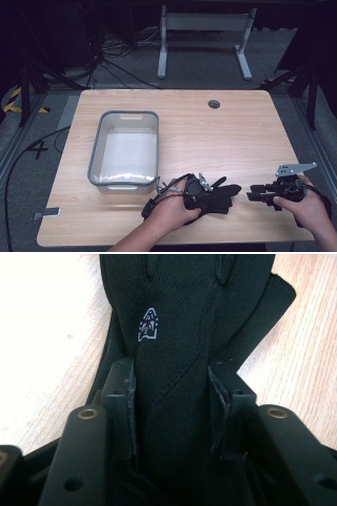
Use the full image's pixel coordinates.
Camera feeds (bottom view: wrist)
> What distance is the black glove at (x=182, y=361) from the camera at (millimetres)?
about 87 millimetres
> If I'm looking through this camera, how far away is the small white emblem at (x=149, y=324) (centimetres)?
about 9.1 centimetres
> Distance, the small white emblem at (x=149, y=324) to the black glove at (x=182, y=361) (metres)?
about 0.020 metres
